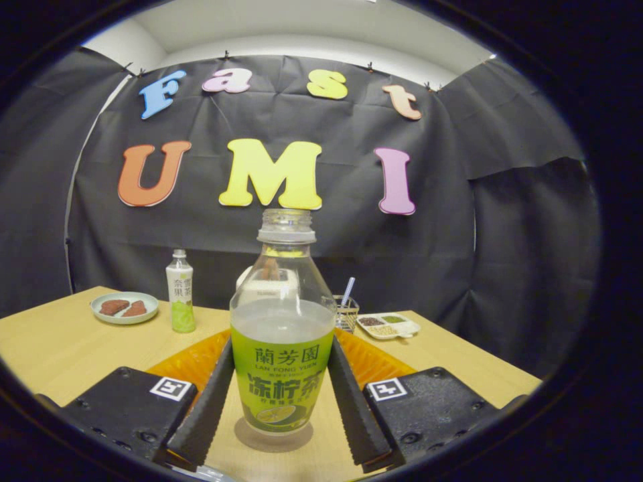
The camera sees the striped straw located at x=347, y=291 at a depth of 54 cm.
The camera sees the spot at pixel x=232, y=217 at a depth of 65 cm.
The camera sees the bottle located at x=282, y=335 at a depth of 9 cm.
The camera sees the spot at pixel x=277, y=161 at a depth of 69 cm.
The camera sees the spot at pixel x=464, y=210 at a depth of 80 cm.
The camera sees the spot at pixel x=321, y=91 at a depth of 75 cm.
